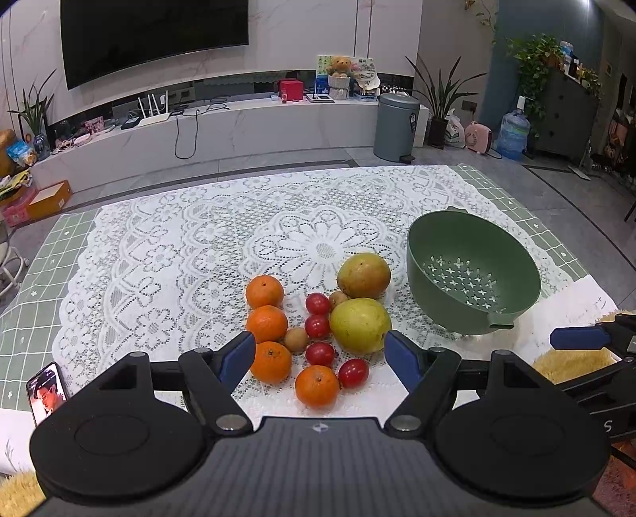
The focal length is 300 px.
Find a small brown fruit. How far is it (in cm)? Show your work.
Position in the image: (297, 340)
Edge pixels: (296, 327), (296, 352)
Size in the image = 352 - 327 = 25 px
True size ≈ 2.8 cm
Distance = focal length * true size / size in the image = 300 * 2.8 / 25 = 33.6 cm
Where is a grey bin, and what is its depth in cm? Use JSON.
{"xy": [396, 124], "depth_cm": 156.7}
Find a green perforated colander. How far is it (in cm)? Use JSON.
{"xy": [473, 278], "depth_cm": 42.5}
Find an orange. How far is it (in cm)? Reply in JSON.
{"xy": [272, 360], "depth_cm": 28.5}
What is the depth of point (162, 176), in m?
1.531
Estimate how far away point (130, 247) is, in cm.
45.2
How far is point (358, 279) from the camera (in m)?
0.355
